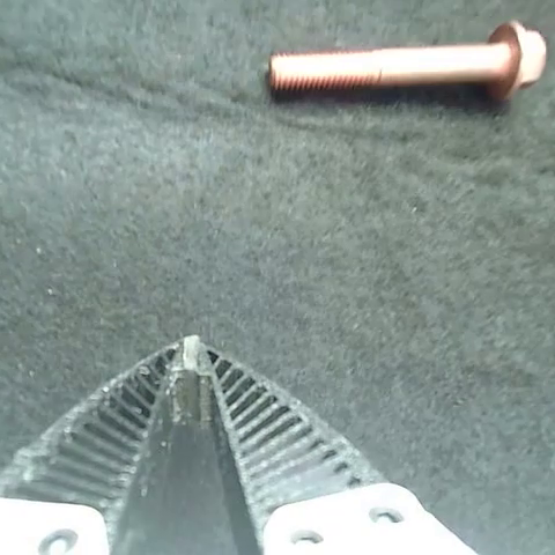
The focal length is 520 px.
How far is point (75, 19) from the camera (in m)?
0.152
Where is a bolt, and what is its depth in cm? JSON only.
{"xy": [406, 65], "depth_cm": 15.7}
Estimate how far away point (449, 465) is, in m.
0.148
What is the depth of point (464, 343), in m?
0.154
